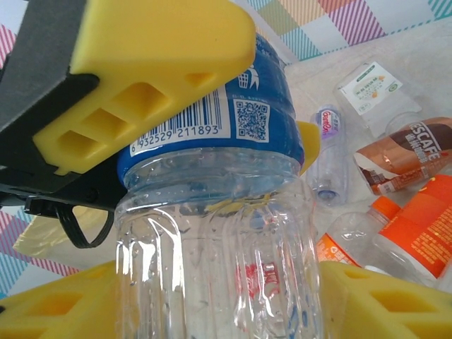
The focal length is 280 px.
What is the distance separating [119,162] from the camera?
0.268 feet

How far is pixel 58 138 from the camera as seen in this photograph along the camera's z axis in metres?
0.069

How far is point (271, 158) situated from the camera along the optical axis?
2.91 inches

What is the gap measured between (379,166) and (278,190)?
27.1cm

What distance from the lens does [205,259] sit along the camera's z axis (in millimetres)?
63

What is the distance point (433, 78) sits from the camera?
37.7cm

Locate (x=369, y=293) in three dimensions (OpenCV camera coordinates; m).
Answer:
(0.035, 0.030, 0.066)

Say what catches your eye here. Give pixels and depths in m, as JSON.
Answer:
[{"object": "blue-labelled bottle", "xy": [219, 233], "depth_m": 0.064}]

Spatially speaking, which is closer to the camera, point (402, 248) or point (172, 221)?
point (172, 221)

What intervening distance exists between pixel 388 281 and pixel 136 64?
0.080m

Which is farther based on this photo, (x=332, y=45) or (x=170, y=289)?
(x=332, y=45)

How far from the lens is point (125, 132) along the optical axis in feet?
0.234

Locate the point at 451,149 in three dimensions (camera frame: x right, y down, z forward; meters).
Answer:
(0.223, -0.020, 0.268)

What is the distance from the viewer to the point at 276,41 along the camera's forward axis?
2.474ft

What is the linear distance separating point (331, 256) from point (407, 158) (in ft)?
0.418

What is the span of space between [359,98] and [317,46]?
34.5 cm

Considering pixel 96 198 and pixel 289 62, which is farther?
pixel 289 62

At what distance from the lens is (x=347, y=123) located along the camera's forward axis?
45.7cm
